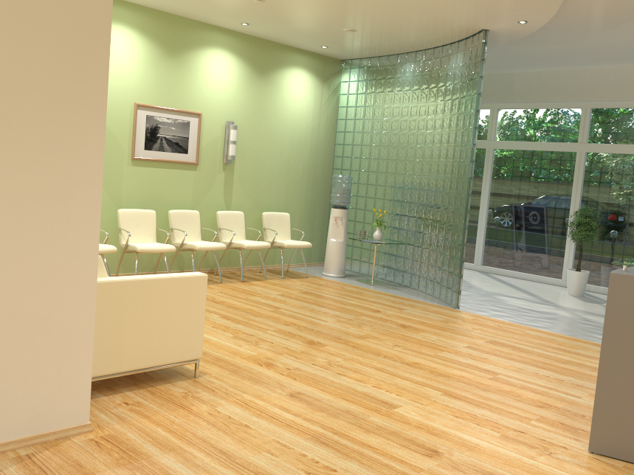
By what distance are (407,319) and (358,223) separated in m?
3.29

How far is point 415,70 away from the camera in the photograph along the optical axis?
30.5ft

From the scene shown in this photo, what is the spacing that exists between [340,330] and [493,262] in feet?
19.6

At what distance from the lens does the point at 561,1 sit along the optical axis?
6.29m

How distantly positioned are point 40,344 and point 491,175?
9.59 meters

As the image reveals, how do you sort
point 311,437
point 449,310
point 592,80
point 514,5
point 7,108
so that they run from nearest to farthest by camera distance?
point 7,108, point 311,437, point 514,5, point 449,310, point 592,80

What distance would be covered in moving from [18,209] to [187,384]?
1821 mm

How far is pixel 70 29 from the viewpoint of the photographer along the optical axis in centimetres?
322

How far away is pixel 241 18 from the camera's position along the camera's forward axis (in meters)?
8.17

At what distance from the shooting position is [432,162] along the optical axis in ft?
29.1

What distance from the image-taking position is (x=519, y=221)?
11.3 metres

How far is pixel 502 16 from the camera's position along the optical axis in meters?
7.03

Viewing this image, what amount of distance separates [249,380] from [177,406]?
725mm

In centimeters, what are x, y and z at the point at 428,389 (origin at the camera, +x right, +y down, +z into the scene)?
(81, 111, 480)

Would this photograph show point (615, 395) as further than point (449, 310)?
No

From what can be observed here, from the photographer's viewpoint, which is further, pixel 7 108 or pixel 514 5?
pixel 514 5

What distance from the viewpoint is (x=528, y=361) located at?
5.85 m

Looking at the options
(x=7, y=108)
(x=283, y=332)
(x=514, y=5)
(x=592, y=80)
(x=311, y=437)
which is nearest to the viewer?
(x=7, y=108)

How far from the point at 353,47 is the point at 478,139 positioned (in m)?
3.52

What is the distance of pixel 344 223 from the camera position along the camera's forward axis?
9661mm

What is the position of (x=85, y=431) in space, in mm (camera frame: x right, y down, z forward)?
(-1253, 1052, 3551)

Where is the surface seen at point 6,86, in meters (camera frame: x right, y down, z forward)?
(-1.45, -0.71, 3.05)

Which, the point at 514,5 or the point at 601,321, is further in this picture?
the point at 601,321
